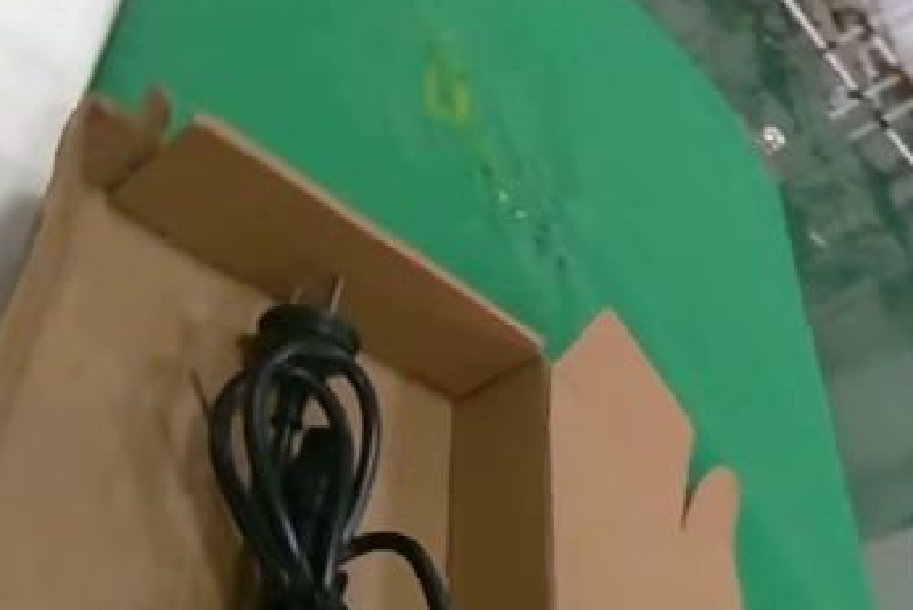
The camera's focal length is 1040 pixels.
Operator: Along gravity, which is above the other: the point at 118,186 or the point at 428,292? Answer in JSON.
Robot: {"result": "point at 428,292"}
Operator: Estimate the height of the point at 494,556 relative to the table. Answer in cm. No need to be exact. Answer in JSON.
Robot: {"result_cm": 3}
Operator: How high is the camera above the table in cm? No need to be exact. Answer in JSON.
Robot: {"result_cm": 30}
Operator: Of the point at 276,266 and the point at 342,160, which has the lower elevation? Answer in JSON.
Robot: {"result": "point at 342,160"}
